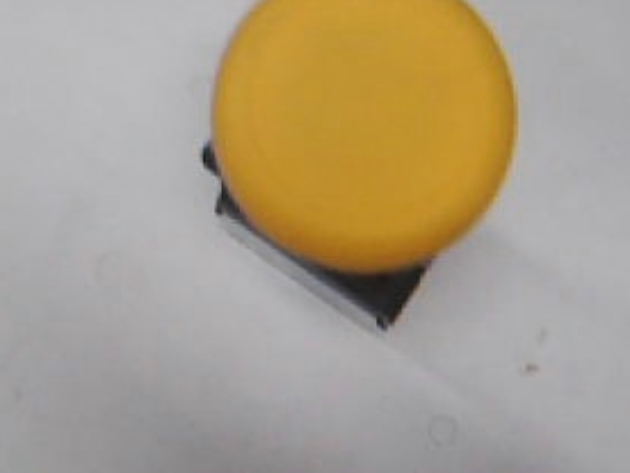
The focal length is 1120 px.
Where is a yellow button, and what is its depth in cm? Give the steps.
Pixel: (364, 94)
Opposite edges: (228, 49), (499, 185)
Span in the image = sqrt((499 - 228)^2 + (185 - 49)^2) = 303 px
Real span: about 3.8 cm
Depth = focal length * real span / span in the image = 1120 * 3.8 / 303 = 14.0 cm
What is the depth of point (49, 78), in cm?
21.5
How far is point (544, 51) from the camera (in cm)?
22.0
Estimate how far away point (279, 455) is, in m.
0.208
